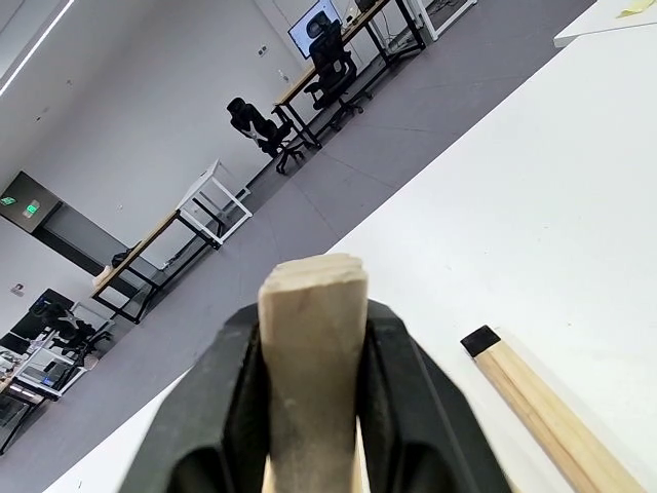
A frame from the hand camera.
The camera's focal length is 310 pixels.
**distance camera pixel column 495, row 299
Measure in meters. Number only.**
0.261

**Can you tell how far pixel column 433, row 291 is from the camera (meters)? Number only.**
0.309

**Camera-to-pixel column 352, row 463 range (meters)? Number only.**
0.077

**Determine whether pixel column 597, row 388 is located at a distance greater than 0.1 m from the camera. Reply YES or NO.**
YES.

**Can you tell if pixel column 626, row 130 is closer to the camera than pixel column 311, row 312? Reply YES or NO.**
NO.

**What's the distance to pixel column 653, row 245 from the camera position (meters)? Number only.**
0.207

